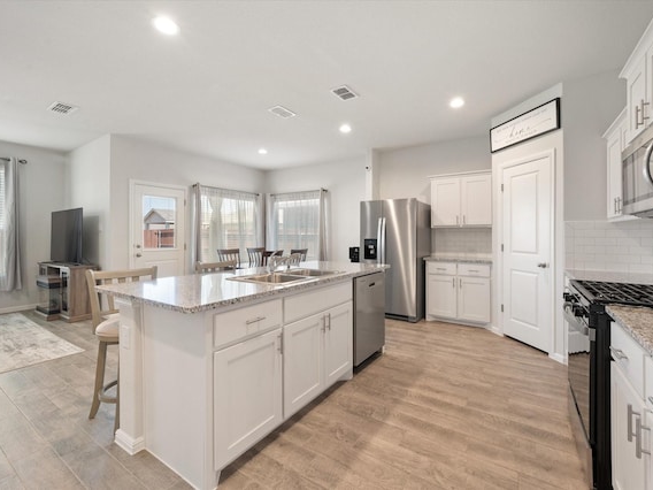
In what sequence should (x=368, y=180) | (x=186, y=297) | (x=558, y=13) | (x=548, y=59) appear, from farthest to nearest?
(x=368, y=180), (x=548, y=59), (x=558, y=13), (x=186, y=297)

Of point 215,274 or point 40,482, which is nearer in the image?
point 40,482

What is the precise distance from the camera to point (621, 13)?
2.03 metres

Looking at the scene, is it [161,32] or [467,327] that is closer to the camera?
[161,32]

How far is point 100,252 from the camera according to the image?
482cm

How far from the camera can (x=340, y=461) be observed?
1.67 metres

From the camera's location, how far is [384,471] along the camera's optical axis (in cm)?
159

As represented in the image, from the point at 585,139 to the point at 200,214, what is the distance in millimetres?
5424

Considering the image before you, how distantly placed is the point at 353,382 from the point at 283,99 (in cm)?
292

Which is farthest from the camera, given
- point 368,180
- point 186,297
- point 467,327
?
point 368,180

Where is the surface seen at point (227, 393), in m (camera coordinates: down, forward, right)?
(0.73, 1.53, -0.48)

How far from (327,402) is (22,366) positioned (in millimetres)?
2941

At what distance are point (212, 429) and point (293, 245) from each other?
5.08m

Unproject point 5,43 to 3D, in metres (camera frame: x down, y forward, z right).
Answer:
(-1.54, 2.47, -2.45)

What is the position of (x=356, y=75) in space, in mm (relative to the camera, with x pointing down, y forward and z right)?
(-1572, 2858, 288)

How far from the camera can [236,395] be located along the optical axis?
1.58 meters

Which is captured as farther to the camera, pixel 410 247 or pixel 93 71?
pixel 410 247

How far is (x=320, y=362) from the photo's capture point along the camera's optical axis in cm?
222

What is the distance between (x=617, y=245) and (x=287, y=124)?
3777 mm

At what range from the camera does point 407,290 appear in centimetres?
440

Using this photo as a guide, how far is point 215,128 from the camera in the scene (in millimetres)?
4277

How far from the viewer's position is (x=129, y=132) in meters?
4.45

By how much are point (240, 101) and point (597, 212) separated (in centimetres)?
374
